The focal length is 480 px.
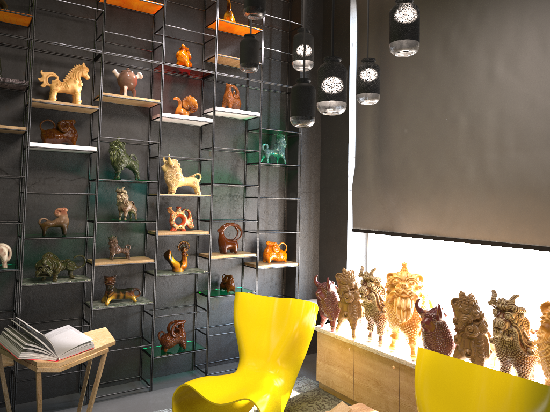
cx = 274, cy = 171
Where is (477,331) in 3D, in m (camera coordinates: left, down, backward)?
(-1.19, 0.94, -2.79)

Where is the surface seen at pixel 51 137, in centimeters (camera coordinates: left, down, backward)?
(169, -26, -361)

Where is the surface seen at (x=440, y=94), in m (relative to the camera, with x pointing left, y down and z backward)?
(-1.35, -0.63, -3.86)

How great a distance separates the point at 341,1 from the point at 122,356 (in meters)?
3.99

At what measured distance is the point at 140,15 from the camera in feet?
13.9

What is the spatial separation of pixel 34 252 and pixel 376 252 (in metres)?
3.16

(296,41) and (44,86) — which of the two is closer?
(296,41)

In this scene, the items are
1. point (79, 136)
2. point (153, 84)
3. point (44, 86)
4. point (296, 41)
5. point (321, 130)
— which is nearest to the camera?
point (296, 41)

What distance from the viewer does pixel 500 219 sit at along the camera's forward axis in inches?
133

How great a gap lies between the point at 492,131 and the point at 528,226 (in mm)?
728

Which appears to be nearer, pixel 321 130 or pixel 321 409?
pixel 321 409

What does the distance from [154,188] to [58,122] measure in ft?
3.18

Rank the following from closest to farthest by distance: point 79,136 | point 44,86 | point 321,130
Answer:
point 44,86
point 79,136
point 321,130

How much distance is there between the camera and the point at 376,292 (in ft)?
11.5

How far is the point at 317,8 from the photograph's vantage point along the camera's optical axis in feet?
16.9

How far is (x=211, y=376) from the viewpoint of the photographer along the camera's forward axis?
316 cm

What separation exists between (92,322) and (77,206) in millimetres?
930

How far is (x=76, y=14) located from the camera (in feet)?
12.9

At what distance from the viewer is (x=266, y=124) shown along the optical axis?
4948 mm

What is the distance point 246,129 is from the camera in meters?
4.80

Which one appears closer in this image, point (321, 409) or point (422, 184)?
point (321, 409)

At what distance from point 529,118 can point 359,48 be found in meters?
1.91

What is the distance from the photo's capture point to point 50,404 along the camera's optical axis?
361 centimetres
